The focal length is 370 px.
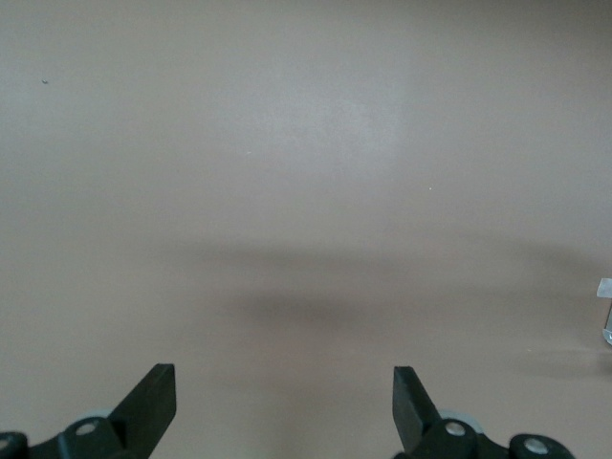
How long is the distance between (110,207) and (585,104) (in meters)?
0.714

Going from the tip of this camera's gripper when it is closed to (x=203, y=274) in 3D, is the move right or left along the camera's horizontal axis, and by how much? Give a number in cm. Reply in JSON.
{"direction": "left", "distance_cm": 15.3}

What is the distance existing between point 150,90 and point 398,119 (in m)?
0.361

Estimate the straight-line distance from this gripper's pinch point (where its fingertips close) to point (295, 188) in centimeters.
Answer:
40.8

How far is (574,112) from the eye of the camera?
0.530 metres

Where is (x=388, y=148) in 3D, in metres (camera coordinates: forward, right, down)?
(0.541, 0.116, -0.124)

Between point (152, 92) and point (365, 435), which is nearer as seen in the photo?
point (152, 92)

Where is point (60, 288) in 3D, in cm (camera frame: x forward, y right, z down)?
(57.6, -39.0, 8.6)

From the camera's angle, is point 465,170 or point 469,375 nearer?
point 465,170

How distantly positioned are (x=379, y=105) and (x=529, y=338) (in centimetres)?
43.1

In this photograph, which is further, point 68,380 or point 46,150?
point 68,380

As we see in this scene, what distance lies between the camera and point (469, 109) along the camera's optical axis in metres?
0.531

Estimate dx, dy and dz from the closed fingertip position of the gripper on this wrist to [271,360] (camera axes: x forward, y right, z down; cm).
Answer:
(42.6, -5.0, 14.1)

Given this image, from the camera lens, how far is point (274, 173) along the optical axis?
0.548m

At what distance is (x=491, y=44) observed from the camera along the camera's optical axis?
0.518 m

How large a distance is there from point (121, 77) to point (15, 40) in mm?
155

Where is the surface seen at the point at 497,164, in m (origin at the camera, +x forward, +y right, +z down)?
(0.542, 0.278, -0.101)

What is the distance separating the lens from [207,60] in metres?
0.526

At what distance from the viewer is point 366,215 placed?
1.824 ft

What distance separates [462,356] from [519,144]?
1.098 feet

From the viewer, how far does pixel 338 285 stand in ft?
1.876

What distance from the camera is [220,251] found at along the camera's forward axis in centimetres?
56.6

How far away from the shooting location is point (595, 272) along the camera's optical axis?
0.564 meters

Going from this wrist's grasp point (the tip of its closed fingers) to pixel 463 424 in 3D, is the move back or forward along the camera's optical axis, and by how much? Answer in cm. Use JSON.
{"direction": "back", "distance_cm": 5.4}

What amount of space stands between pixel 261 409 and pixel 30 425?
0.384 m
